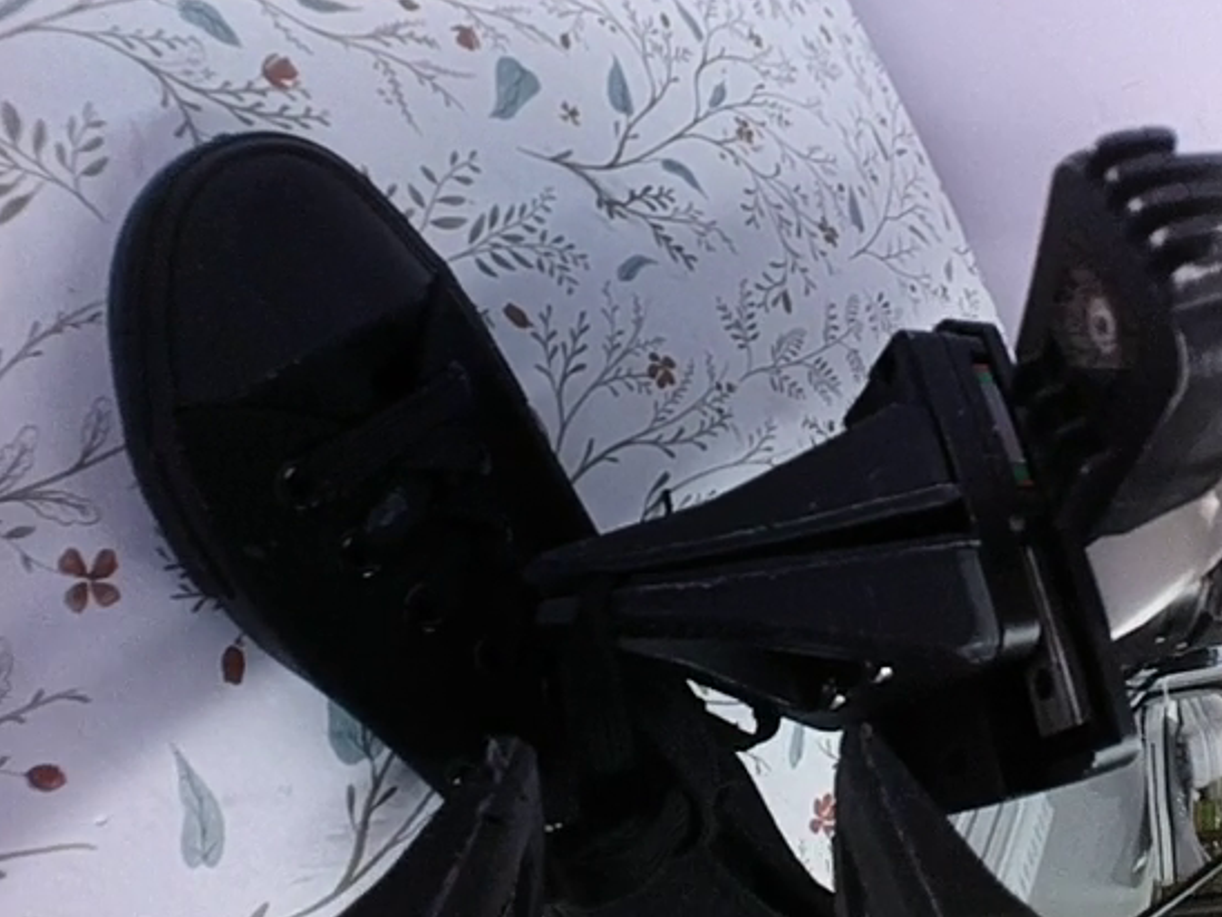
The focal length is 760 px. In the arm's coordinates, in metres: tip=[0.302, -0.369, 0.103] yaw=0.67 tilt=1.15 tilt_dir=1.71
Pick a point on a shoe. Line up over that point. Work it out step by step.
Shoe: pixel (348, 471)
Where the gripper would land: (456, 749)
Error right in the picture: about -0.032 m
Error up in the picture: about 0.047 m
Picture right, in the arm's axes = (cos(yaw), sin(yaw)) = (cos(0.67), sin(0.67)) = (0.784, 0.621)
Picture up, in the arm's axes = (-sin(yaw), cos(yaw)) = (-0.621, 0.784)
Move = error right * picture right + error up * picture up = -0.032 * (0.784, 0.621) + 0.047 * (-0.621, 0.784) = (-0.054, 0.017) m
New position = tip + move = (0.302, -0.369) + (-0.054, 0.017) = (0.248, -0.352) m
Length of the move = sqrt((-0.054)^2 + 0.017^2) = 0.057 m
Lined up before the move (within 0.02 m)? 0.057 >= 0.02, so no
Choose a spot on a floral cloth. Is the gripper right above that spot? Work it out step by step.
Floral cloth: pixel (600, 70)
Where the gripper would land: (456, 749)
Error right in the picture: about 0.049 m
Error up in the picture: about 0.251 m
Picture right, in the arm's axes = (cos(yaw), sin(yaw)) = (cos(0.67), sin(0.67)) = (0.784, 0.621)
Picture up, in the arm's axes = (-sin(yaw), cos(yaw)) = (-0.621, 0.784)
Move = error right * picture right + error up * picture up = 0.049 * (0.784, 0.621) + 0.251 * (-0.621, 0.784) = (-0.117, 0.227) m
New position = tip + move = (0.302, -0.369) + (-0.117, 0.227) = (0.185, -0.142) m
Length of the move = sqrt((-0.117)^2 + 0.227^2) = 0.255 m
Lined up (within 0.02 m)? 0.255 >= 0.02, so no
